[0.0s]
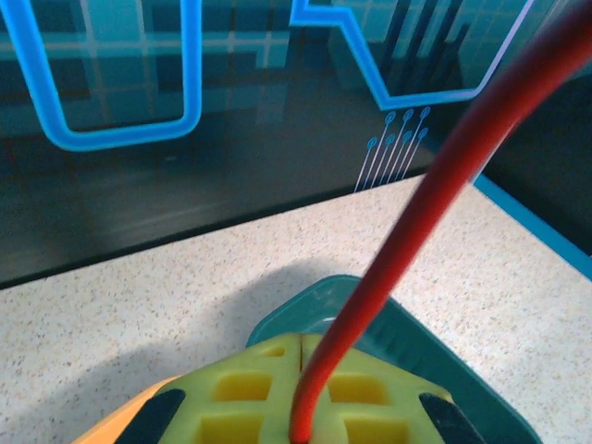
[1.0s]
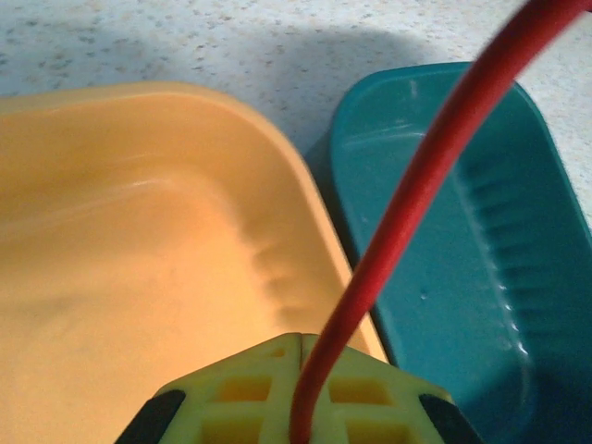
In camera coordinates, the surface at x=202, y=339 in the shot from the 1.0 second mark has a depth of 16.9cm.
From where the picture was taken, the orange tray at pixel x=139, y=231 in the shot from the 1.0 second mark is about 16.5cm away.
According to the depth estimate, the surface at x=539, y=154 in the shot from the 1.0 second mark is 22.1cm from the camera.
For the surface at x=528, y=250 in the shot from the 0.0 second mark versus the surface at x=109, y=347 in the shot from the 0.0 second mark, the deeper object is the surface at x=528, y=250 in the shot from the 0.0 second mark.
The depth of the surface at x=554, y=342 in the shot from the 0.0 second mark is 43.9cm.
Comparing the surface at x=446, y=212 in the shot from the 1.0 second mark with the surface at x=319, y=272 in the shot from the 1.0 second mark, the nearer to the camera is the surface at x=319, y=272 in the shot from the 1.0 second mark.
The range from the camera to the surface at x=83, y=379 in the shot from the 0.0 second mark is 31.4cm.
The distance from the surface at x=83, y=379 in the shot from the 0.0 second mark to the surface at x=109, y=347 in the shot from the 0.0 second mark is 3.3cm.
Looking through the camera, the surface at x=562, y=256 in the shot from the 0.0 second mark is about 58.2cm away.
